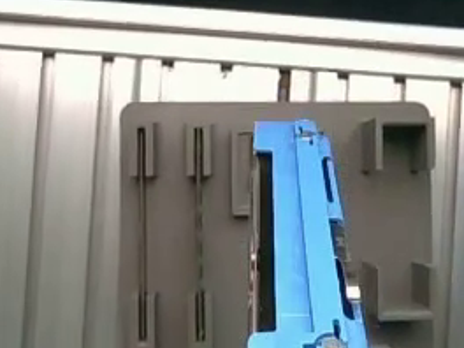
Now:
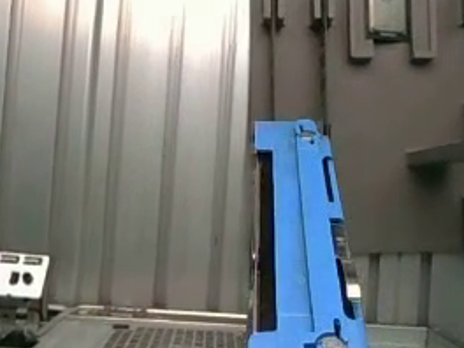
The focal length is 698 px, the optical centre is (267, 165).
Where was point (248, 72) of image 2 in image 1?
[118, 230]
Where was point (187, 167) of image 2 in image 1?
[50, 335]
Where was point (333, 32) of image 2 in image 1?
[212, 186]
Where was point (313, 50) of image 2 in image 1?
[190, 205]
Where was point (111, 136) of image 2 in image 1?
out of view
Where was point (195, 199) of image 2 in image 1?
out of view
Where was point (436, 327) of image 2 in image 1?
out of view
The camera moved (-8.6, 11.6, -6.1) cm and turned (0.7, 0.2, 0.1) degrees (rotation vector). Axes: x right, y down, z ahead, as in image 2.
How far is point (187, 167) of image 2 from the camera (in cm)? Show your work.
In image 1: (50, 335)
Lens distortion: small
With the camera's turn undone = (50, 335) rotated by (-0.7, -0.2, -0.1) degrees = (47, 345)
Parallax in y = 345 - 167 = 178 px
Pixels from centre = 345 - 165 = 180 px
Depth = (focal length * move down - pixels from centre * move ahead) / parallax = (698 * 11.6 - 180 * (-6.1)) / 178 = (8096.8 - (-1098)) / 178 = 9194.8 / 178 = 51.7 cm
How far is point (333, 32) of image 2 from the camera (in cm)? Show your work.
In image 1: (212, 186)
Lens distortion: small
With the camera's turn undone = (212, 186) rotated by (-0.7, -0.2, -0.1) degrees = (210, 195)
Parallax in y = 195 - 32 = 163 px
Pixels from centre = 195 - 165 = 30 px
Depth = (focal length * move down - pixels from centre * move ahead) / parallax = (698 * 11.6 - 30 * (-6.1)) / 163 = (8096.8 - (-183)) / 163 = 8279.8 / 163 = 50.8 cm
